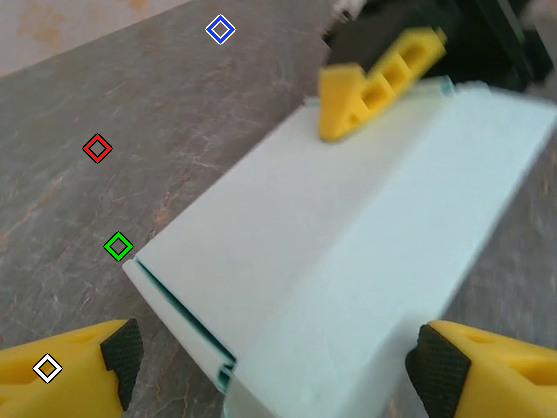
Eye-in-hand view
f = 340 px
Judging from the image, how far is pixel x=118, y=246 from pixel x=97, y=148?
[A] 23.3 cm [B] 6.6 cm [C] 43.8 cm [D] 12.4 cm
[D] 12.4 cm
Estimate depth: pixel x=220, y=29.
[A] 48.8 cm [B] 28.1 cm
[A] 48.8 cm
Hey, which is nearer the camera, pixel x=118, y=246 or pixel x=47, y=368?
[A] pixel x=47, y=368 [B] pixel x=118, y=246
[A] pixel x=47, y=368
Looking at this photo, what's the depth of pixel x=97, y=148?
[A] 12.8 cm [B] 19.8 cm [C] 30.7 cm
[C] 30.7 cm
